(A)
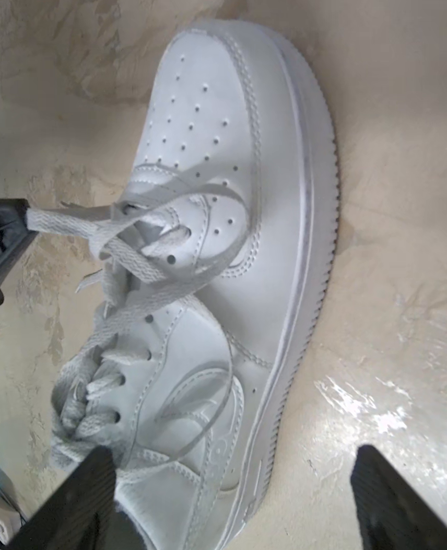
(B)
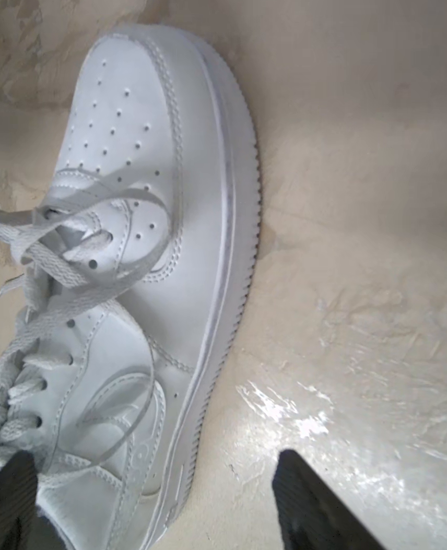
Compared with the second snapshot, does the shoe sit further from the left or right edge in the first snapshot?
left
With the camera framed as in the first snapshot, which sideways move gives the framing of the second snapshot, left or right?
right
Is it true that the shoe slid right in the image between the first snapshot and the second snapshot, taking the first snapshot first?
no
